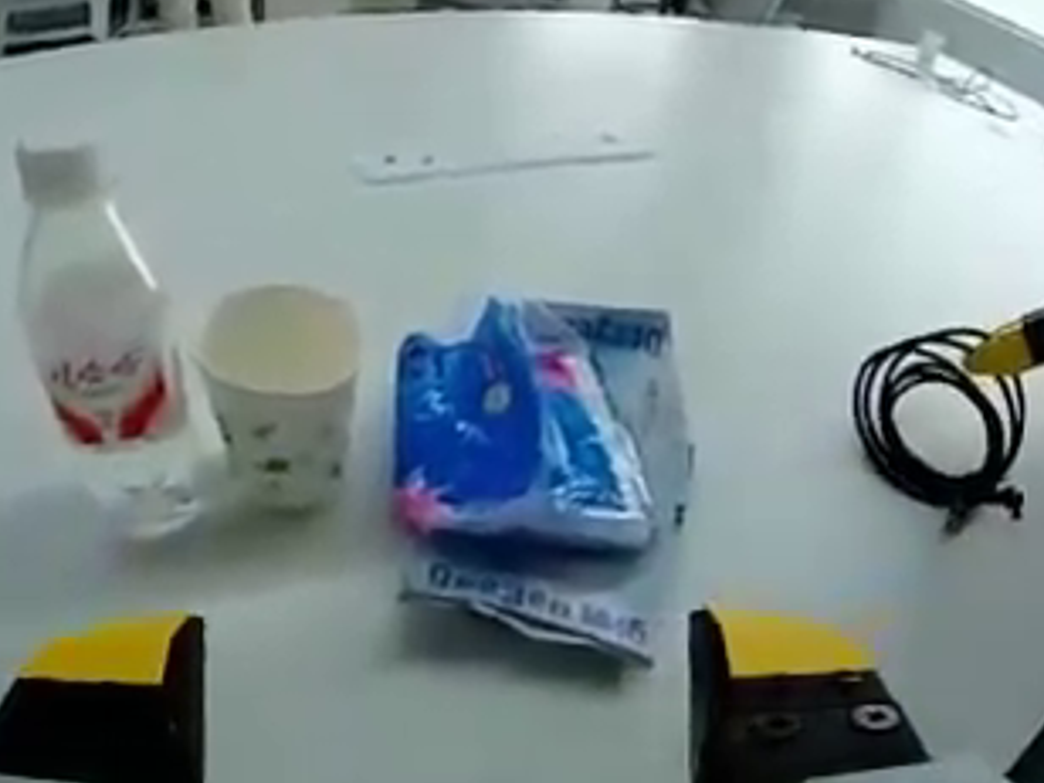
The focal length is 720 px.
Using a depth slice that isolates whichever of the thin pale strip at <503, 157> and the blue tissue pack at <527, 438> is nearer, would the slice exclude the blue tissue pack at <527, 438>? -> no
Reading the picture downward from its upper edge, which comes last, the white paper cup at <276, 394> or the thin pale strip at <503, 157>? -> the white paper cup
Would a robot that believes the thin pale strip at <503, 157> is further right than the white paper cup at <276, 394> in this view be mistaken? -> no
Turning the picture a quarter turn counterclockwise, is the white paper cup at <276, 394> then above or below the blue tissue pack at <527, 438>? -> below
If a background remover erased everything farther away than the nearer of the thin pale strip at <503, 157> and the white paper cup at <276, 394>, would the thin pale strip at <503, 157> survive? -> no
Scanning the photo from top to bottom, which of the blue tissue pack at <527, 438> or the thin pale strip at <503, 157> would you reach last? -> the blue tissue pack
